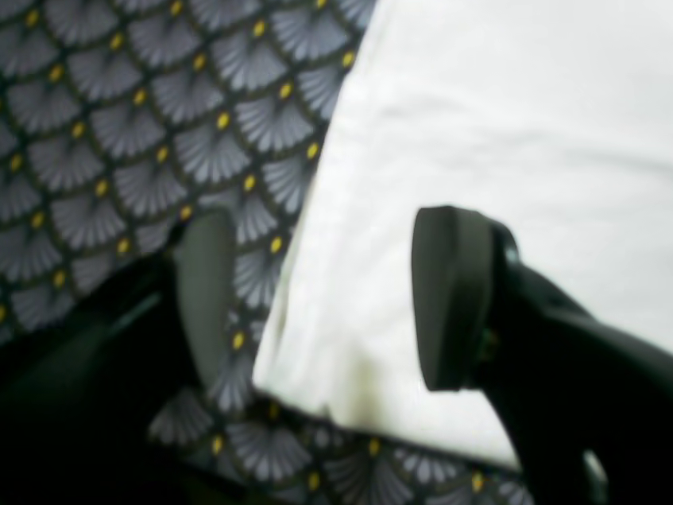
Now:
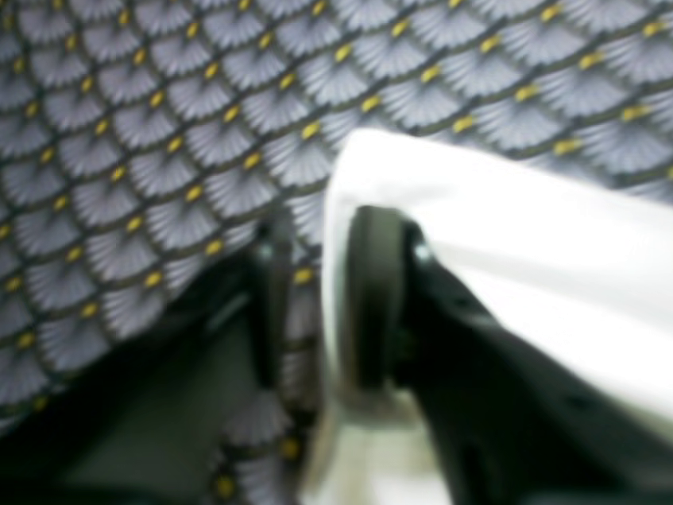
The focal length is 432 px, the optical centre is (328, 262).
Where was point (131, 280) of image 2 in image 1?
[79, 189]
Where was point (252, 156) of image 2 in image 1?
[195, 60]
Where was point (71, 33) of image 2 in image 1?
out of view
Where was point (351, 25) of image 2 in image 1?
out of view
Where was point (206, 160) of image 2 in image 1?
[148, 64]
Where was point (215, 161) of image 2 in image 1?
[157, 66]
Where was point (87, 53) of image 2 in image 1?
out of view
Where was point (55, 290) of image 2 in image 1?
out of view
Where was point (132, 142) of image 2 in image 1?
[66, 44]
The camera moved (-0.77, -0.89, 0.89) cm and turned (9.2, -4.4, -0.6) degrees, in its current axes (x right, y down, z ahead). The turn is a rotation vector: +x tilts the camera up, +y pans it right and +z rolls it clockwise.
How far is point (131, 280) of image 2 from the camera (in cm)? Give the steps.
In image 1: (79, 189)
Lens distortion: small
With the camera's turn undone = (79, 189) rotated by (-9.2, 4.4, 0.6) degrees = (125, 258)
Shift in y = 258 - 280 = -22 px
Pixels from centre = 258 - 262 = -4 px
Depth = (focal length × move down - pixels from centre × move ahead) / shift = (432 × (-0.89) - (-4) × 0.89) / (-22) = (-384.48 - (-3.56)) / (-22) = -380.92 / (-22) = 17.3 cm
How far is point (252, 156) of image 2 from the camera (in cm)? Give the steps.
In image 1: (195, 60)
Lens distortion: small
With the camera's turn undone = (195, 60) rotated by (-9.2, 4.4, 0.6) degrees = (239, 141)
Shift in y = 141 - 156 = -15 px
Pixels from centre = 141 - 262 = -121 px
Depth = (focal length × move down - pixels from centre × move ahead) / shift = (432 × (-0.89) - (-121) × 0.89) / (-15) = (-384.48 - (-107.69)) / (-15) = -276.79 / (-15) = 18.5 cm
